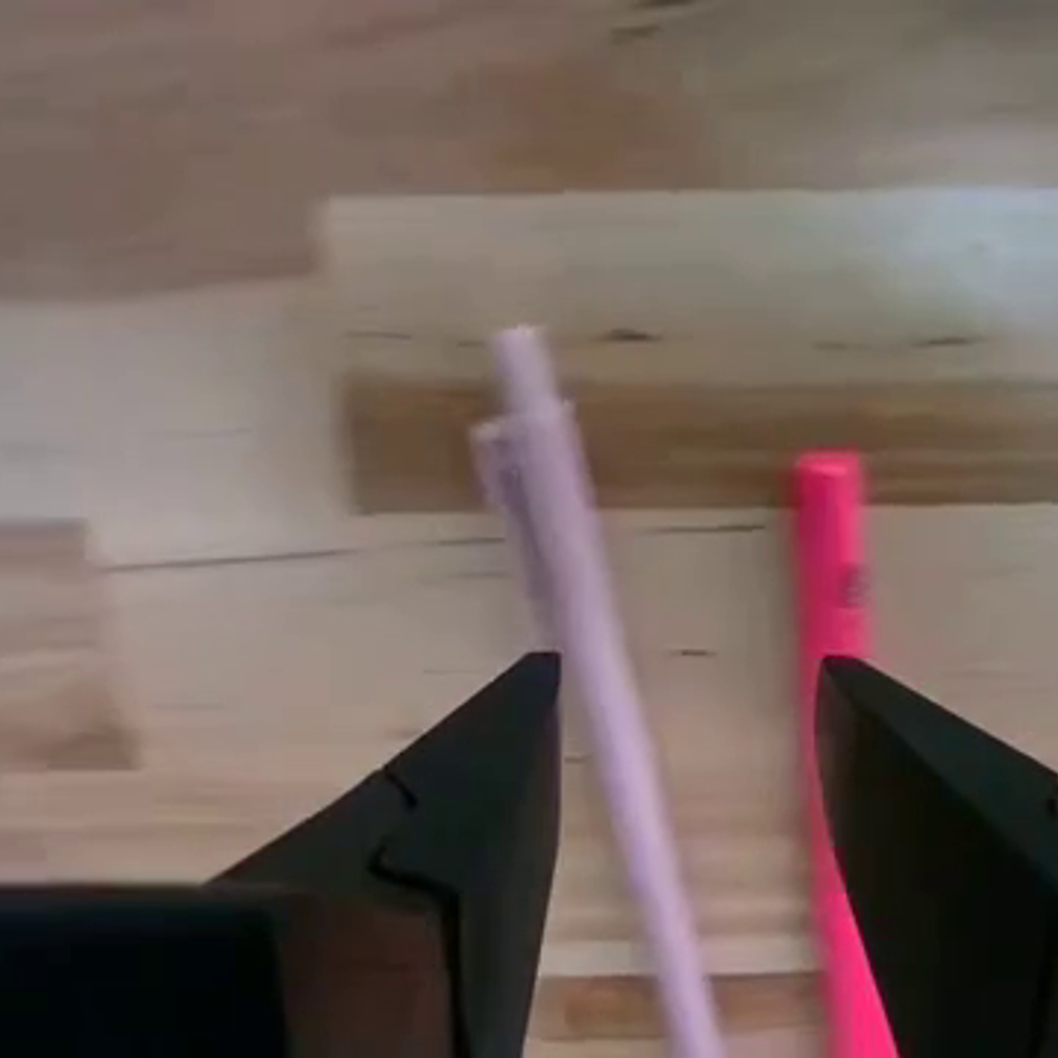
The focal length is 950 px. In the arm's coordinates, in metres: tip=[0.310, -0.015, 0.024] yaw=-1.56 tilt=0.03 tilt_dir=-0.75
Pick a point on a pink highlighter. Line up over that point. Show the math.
Pink highlighter: at (830, 483)
Where the gripper would land: (679, 579)
Gap right in the image ≈ 0.021 m
Gap up in the image ≈ 0.017 m
Image right, in the arm's axes = (cos(yaw), sin(yaw)) = (cos(-1.56), sin(-1.56)) = (0.011, -1.000)
Image up, in the arm's axes = (-sin(yaw), cos(yaw)) = (1.000, 0.011)
Move = gap right × image right + gap up × image up = 0.021 × (0.011, -1.000) + 0.017 × (1.000, 0.011) = (0.017, -0.021) m
New position = tip + move = (0.310, -0.015) + (0.017, -0.021) = (0.327, -0.036) m
Length of the move = √(0.017² + (-0.021)²) = 0.027 m
Lined up already (within 0.02 m)? 0.027 ≥ 0.02, so no
